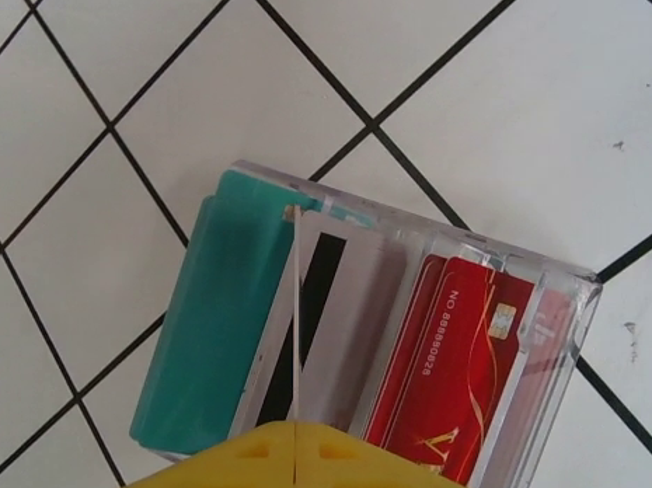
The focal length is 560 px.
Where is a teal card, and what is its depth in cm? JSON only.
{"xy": [209, 314], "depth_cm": 17.5}
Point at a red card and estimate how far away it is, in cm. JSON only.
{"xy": [445, 366], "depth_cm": 16.6}
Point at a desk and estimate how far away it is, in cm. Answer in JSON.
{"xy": [471, 35], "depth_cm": 21.4}
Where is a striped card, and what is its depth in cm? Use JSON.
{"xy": [323, 295], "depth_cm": 17.0}
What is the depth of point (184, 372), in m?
0.177
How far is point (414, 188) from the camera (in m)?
0.219
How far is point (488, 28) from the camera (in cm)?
21.2
